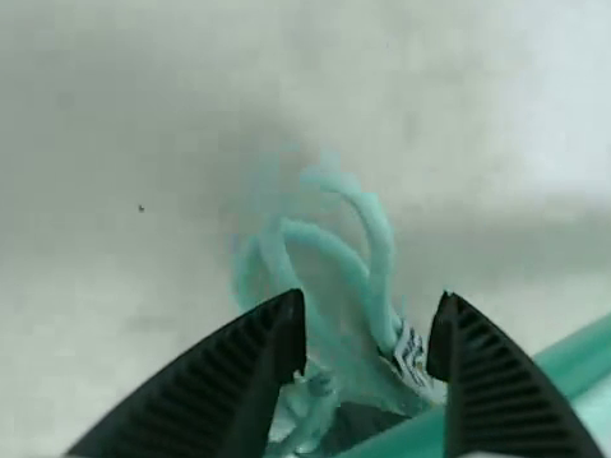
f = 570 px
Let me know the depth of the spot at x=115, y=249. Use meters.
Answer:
About 0.129 m.
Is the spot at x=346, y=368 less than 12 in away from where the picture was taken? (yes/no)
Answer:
Yes.
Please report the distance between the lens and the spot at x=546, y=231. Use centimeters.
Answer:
About 14.8 cm.
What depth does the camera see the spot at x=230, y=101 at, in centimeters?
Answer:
About 12.7 cm.
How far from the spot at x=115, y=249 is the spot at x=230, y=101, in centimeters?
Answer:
About 4.1 cm.
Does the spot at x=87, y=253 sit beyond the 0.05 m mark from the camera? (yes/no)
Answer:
Yes.
